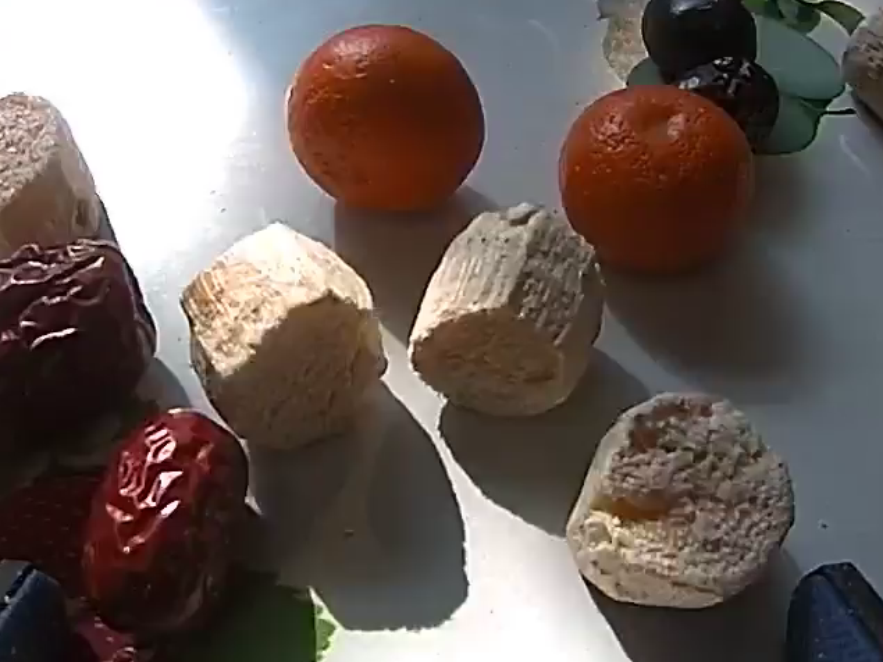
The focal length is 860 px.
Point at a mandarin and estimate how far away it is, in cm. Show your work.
Position in the image: (383, 114)
Endpoints: (287, 118), (483, 118)
Apparent span = 483 − 287 = 196 px
True span ≈ 3.2 cm
Depth = focal length × true span / apparent span = 860 × 3.2 / 196 = 14.0 cm
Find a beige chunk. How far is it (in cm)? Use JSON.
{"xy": [282, 328], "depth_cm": 10.8}
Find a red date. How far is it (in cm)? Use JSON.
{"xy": [167, 523], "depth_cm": 9.8}
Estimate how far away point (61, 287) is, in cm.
11.3
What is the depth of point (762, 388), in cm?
13.2
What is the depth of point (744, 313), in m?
0.140
